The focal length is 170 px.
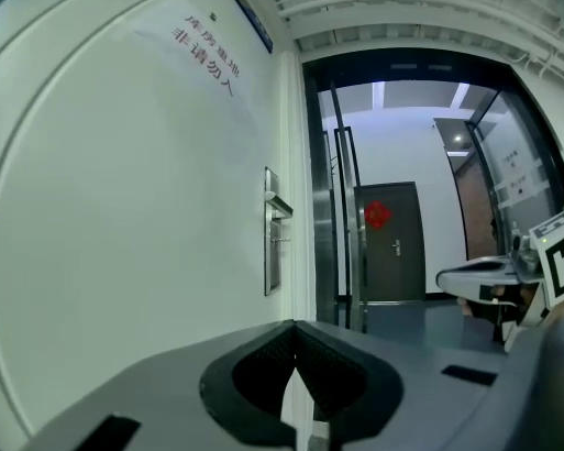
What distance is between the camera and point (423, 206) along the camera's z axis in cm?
264.8

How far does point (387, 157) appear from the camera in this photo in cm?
308.5

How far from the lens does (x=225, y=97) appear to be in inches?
11.90

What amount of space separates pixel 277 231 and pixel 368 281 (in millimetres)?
3114

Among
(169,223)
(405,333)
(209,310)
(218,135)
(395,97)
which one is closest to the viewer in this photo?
(169,223)

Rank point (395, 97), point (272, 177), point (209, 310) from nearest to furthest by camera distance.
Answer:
point (209, 310) → point (272, 177) → point (395, 97)

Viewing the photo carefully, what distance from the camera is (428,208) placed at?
8.544 ft

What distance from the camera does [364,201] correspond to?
3.142 m

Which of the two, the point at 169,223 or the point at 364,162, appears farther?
the point at 364,162

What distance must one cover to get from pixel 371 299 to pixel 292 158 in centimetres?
323.4

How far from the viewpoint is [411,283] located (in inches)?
98.63

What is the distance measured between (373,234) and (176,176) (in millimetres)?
3374

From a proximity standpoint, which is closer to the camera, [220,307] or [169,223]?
[169,223]

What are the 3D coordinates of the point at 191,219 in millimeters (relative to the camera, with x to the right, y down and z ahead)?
(-131, -10, 228)

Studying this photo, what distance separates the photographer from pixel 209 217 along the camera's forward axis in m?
0.260

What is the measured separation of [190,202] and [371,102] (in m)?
4.940

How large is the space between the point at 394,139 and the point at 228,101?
4188 mm

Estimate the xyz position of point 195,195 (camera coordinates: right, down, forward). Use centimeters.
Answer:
(-13.1, -4.6, 23.7)

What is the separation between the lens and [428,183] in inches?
105.01

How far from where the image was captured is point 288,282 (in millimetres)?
447

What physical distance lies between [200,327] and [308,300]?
372mm

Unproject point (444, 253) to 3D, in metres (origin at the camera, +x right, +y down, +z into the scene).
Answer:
(3.115, 0.503, 2.337)

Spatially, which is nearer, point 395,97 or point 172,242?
point 172,242
